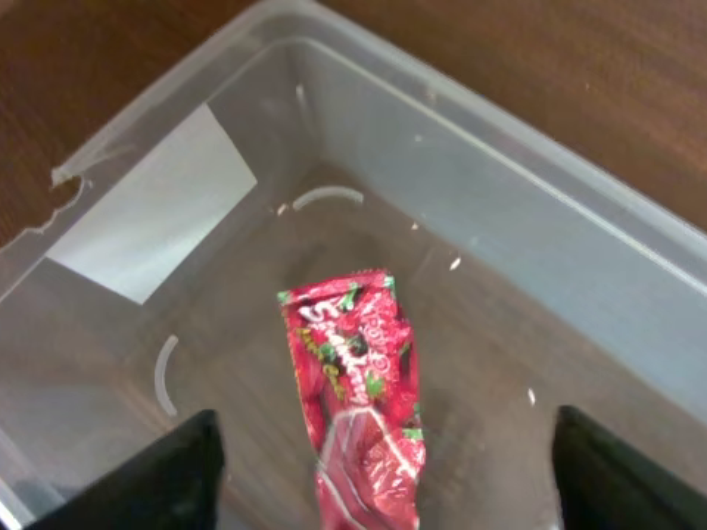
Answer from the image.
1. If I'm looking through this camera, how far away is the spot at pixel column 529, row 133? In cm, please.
16.4 centimeters.
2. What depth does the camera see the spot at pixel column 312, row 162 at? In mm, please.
274 millimeters.
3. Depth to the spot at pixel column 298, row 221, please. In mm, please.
268 millimeters.
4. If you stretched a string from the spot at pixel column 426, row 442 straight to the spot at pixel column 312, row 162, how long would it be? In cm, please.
16.1 centimeters.
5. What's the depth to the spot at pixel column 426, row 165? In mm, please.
216 millimeters.
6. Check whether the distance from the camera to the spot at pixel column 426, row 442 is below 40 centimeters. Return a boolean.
True
